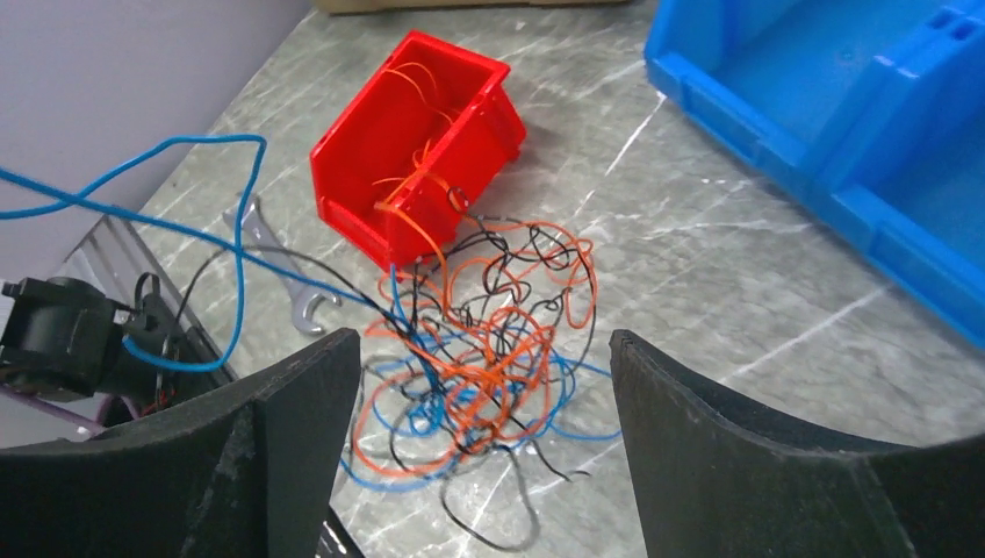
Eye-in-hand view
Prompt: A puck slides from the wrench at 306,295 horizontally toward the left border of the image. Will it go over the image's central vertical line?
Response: No.

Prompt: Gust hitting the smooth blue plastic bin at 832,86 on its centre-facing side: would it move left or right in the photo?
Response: Right.

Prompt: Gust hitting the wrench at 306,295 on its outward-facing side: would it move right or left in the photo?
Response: Right.

